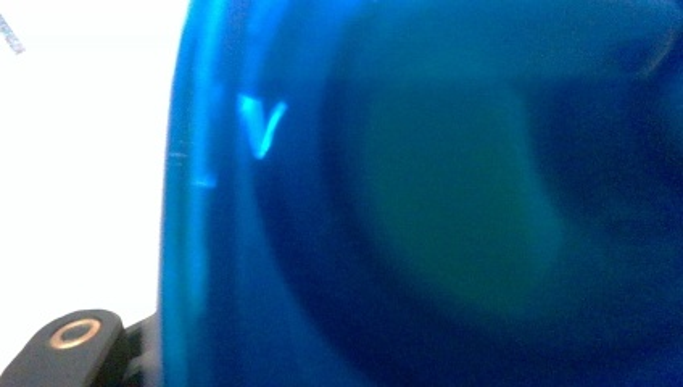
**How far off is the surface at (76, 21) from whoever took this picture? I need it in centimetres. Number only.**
25.1

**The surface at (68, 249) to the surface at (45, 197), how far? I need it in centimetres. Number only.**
3.8

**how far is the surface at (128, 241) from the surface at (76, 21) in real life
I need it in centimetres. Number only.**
17.8

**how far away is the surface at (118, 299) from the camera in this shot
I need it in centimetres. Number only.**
18.1

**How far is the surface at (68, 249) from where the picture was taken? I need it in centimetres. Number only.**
19.1

